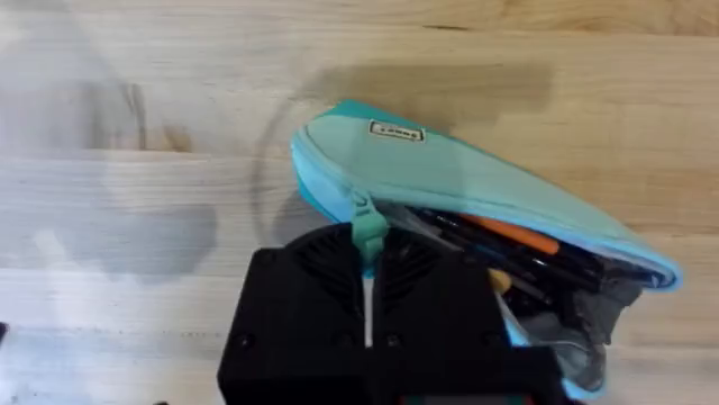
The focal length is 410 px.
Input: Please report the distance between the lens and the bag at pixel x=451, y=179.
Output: The camera is 21.0 centimeters from the bag at pixel x=451, y=179.
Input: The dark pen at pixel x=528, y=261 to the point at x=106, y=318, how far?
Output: I get 30.7 centimeters.
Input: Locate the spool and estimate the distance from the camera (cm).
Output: I can't tell, because I don't see any spool.
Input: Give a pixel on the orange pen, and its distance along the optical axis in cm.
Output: x=511, y=234, 24.9 centimeters
